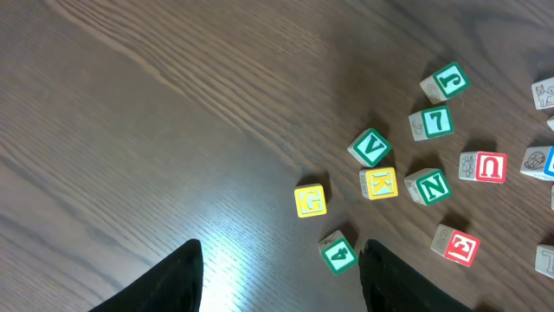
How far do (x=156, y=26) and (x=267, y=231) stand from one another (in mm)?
279

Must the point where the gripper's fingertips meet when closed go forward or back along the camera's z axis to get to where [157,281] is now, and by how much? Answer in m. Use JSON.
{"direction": "back", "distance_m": 0.030}

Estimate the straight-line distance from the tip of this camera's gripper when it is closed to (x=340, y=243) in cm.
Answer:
21.4

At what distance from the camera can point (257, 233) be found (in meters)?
0.325

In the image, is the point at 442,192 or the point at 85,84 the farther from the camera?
the point at 85,84

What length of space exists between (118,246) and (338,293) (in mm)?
265

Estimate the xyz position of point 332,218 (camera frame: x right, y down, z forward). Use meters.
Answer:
(0.062, 0.071, 0.322)

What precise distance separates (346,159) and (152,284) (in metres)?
0.281

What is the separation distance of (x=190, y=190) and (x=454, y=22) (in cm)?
36.2

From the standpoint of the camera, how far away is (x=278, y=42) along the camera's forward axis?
330 mm

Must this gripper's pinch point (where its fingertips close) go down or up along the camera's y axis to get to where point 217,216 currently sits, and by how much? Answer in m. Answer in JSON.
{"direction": "down", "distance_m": 0.036}

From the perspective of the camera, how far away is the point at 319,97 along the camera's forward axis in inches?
12.81

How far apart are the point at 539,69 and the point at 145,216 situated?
48.3 centimetres

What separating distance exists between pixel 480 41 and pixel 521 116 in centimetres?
9.7

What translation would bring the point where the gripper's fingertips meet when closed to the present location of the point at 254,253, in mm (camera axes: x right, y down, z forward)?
(-27, 78, 230)

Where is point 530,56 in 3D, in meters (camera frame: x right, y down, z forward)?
(0.284, -0.113, 0.315)

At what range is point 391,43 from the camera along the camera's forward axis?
0.323 metres

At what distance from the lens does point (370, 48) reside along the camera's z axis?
0.324 metres

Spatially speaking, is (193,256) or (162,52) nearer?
(193,256)

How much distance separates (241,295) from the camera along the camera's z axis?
0.325 m

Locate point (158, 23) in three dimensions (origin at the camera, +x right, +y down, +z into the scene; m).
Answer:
(-0.145, -0.160, 0.337)

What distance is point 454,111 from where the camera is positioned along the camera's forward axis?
317 mm

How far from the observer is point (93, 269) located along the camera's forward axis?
0.334 meters

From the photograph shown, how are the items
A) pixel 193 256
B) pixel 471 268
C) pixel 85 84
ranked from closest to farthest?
pixel 193 256 < pixel 471 268 < pixel 85 84

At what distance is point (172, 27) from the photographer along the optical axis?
33.6cm

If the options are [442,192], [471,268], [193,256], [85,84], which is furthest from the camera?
[85,84]
